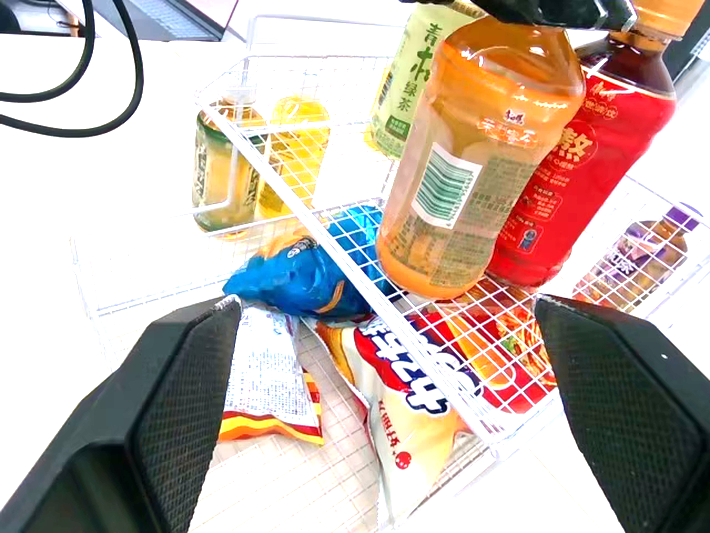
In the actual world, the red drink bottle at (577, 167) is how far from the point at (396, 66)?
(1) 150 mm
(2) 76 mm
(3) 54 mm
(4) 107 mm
(1) 150 mm
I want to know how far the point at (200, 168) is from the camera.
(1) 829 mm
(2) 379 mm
(2) 379 mm
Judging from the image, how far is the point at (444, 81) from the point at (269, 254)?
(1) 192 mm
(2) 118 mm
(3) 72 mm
(1) 192 mm
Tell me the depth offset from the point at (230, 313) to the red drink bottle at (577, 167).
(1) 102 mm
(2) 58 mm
(1) 102 mm
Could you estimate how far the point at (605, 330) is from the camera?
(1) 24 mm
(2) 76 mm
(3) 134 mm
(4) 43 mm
(2) 76 mm
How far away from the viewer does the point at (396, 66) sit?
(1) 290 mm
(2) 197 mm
(1) 290 mm
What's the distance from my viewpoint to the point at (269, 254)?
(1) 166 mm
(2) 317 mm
(2) 317 mm
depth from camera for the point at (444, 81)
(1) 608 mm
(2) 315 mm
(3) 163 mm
(3) 163 mm
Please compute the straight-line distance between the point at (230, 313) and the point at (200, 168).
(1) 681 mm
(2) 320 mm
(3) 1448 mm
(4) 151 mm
(2) 320 mm
